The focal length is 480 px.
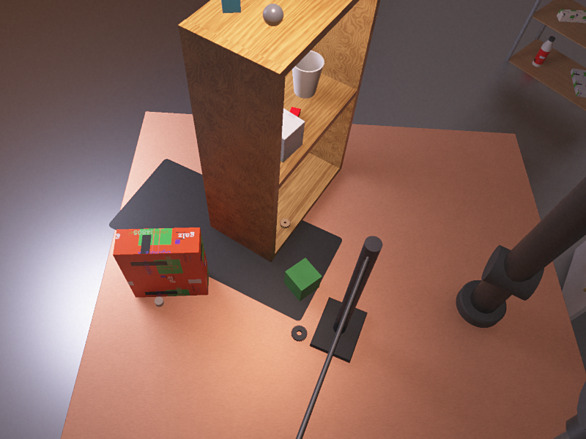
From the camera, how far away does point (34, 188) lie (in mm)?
1988

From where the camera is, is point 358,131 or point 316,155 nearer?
point 316,155

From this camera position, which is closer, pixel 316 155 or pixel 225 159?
pixel 225 159

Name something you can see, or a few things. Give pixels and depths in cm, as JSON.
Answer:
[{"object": "box", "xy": [162, 261], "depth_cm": 98.4}, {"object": "ball", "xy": [273, 14], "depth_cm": 72.8}, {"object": "cup", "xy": [308, 78], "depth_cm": 102.1}, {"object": "gear", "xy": [299, 336], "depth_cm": 108.9}]

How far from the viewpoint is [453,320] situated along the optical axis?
3.744 ft

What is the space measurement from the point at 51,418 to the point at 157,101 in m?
1.42

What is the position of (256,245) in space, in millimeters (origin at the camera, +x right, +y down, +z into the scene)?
(-89, 63, 1171)

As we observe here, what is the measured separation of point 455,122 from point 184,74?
134.4 cm

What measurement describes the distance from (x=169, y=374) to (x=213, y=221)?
14.80 inches

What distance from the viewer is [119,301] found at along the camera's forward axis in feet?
3.67

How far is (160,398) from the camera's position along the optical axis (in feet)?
3.31

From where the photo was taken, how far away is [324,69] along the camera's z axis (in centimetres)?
111.4

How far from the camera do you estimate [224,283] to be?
1157 mm

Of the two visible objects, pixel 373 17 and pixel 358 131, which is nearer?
pixel 373 17

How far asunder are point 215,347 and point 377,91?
1.74m

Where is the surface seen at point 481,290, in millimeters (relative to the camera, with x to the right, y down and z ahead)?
(419, 159, 1076)

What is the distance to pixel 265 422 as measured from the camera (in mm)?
997

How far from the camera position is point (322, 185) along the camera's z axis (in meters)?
1.31
